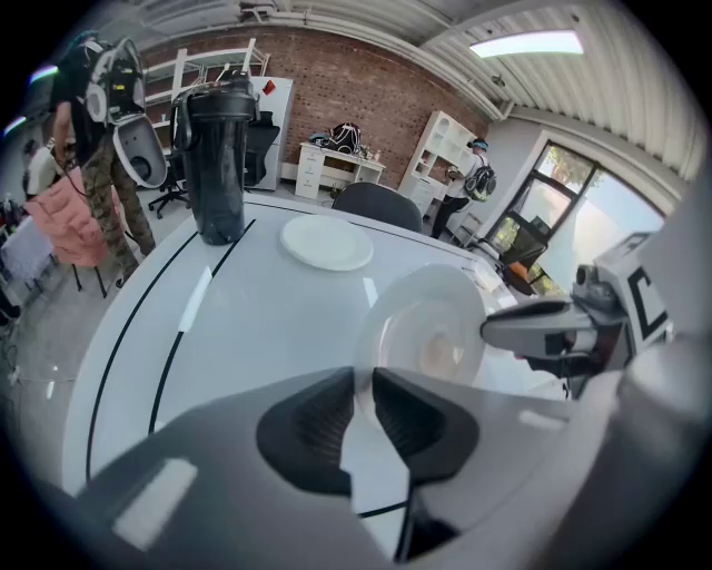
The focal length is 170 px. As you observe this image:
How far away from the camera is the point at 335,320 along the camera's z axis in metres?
0.182

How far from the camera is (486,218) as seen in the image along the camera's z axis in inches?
91.45

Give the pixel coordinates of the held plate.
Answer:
(428, 335)

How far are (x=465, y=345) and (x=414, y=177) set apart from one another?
2914mm

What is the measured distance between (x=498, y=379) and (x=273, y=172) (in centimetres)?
270.6

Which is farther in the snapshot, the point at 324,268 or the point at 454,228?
the point at 454,228

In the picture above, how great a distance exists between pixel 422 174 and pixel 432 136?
2.122ft

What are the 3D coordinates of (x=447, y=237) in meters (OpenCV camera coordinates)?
(1.643, -0.881, 2.895)

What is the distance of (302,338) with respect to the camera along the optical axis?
155 mm

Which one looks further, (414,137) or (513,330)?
(414,137)

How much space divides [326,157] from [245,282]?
290.2cm

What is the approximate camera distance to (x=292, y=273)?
207 mm

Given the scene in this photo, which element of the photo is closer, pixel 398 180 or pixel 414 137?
pixel 414 137

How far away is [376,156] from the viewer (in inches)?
84.01

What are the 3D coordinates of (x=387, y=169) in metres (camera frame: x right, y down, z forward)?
(0.470, -1.998, 2.567)

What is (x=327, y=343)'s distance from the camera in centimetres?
16.1

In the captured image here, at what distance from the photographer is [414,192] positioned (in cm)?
233.1

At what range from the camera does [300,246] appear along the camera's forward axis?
0.240 m
